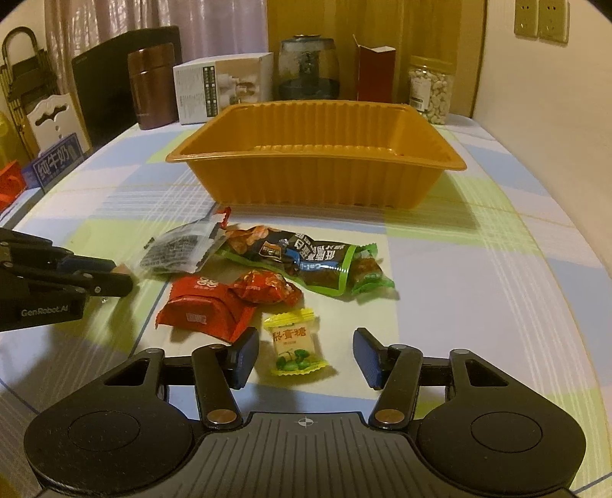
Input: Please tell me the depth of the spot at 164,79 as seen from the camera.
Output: about 47cm
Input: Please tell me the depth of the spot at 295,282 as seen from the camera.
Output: about 21cm
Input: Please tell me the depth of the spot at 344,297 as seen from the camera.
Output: about 20cm
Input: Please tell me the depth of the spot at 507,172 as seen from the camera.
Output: about 35cm
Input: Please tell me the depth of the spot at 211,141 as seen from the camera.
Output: about 30cm
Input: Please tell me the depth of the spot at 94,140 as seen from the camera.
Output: about 77cm
